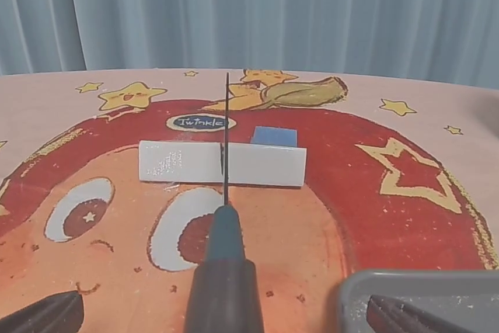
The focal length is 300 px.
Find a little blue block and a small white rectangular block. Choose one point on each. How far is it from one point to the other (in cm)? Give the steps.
Little blue block: at (275, 135), depth ~ 26.3 cm
Small white rectangular block: at (175, 163), depth ~ 21.0 cm
Offset across the image ~ 8.2 cm
Depth offset = 26.3 - 21.0 = 5.3 cm
Total distance = sqrt(offset across the image**2 + depth offset**2) = sqrt(8.2**2 + 5.3**2) = 9.8 cm
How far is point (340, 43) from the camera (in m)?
0.821
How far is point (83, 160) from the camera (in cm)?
24.1
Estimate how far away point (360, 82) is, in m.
0.373
